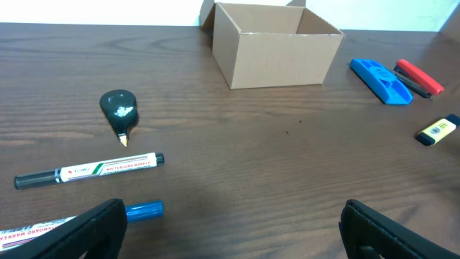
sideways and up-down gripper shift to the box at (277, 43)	Right by 69 millimeters and up by 34 millimeters
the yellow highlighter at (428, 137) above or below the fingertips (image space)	Above
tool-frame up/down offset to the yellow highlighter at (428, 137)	Down by 96 millimeters
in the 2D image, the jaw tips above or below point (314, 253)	Above
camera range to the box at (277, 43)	353 millimeters
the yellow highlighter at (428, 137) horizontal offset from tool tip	Right by 306 millimeters
